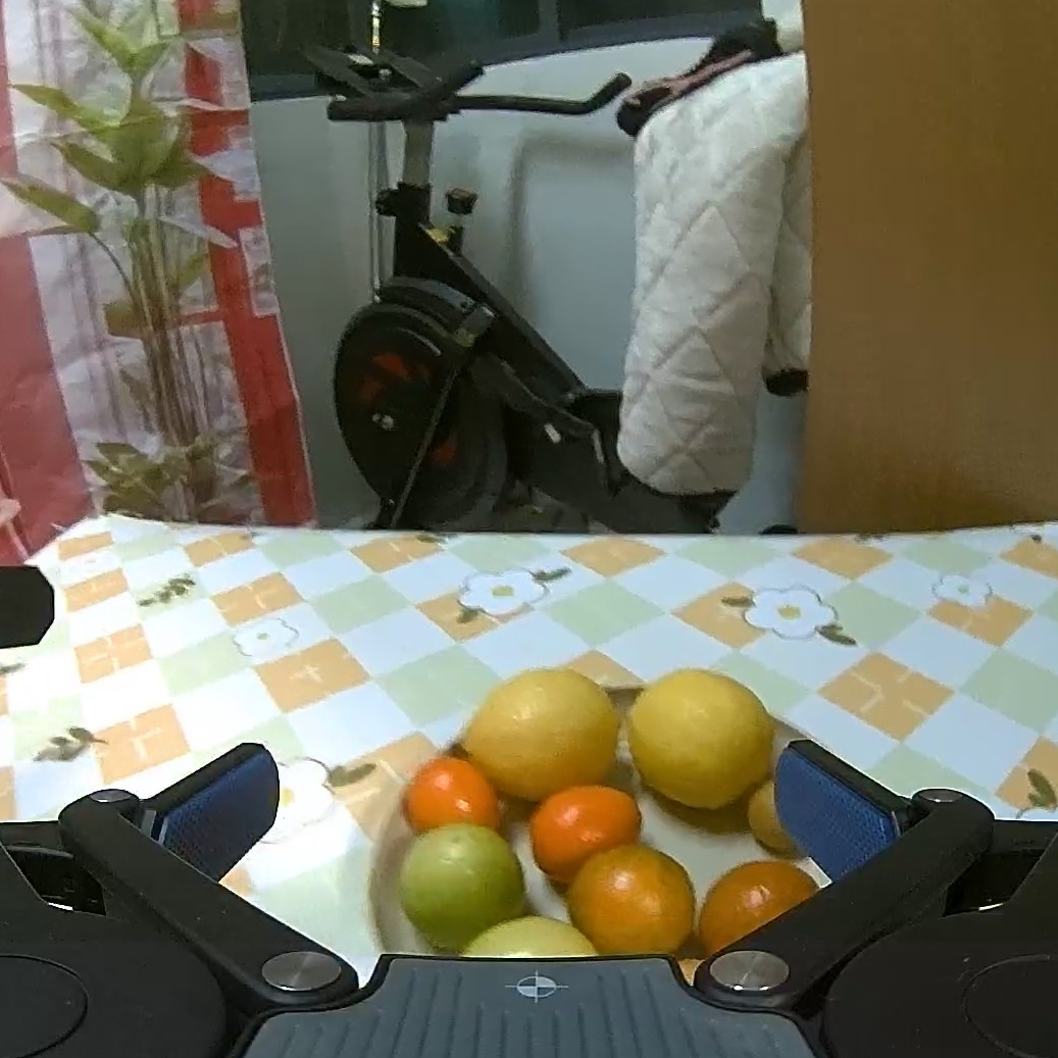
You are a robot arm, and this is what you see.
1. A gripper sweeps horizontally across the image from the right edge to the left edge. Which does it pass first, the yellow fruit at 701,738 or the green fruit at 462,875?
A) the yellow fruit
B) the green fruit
A
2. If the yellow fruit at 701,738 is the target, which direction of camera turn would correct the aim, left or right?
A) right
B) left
A
